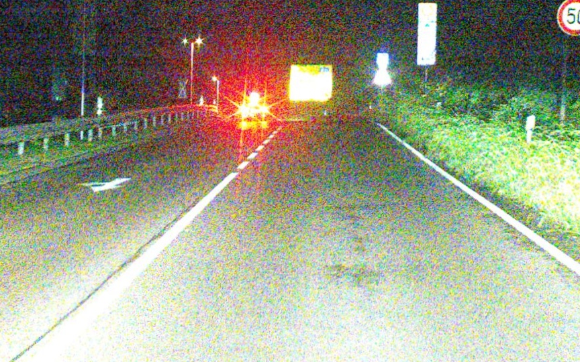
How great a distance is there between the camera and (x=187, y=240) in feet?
73.4

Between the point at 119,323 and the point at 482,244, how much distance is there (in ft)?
24.7

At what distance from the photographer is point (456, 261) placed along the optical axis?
1984 centimetres

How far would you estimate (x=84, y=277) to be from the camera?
18.2 m

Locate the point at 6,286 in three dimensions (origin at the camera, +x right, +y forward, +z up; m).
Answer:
(-2.15, 17.55, -0.79)

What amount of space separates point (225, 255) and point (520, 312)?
5.55 metres

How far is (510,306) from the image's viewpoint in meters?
15.8

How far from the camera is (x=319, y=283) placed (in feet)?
57.5

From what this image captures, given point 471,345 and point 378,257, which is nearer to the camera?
point 471,345

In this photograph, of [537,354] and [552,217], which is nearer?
[537,354]

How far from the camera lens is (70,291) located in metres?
16.8

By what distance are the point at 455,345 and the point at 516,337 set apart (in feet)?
1.89

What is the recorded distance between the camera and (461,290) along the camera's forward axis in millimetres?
16938

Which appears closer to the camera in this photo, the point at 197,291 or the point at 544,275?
the point at 197,291

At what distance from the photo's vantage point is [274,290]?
1686 centimetres

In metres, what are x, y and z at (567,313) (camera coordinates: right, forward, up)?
(1.84, 15.24, -0.88)

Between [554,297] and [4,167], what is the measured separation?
22.7m

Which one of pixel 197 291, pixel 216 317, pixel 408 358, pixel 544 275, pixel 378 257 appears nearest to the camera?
pixel 408 358

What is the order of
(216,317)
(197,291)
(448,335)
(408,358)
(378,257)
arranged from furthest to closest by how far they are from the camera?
(378,257) → (197,291) → (216,317) → (448,335) → (408,358)

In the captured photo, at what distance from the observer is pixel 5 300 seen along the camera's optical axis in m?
16.4

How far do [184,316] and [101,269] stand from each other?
12.4 feet

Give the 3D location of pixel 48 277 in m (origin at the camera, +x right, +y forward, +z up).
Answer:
(-1.91, 18.31, -0.76)

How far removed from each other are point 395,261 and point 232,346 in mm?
6564
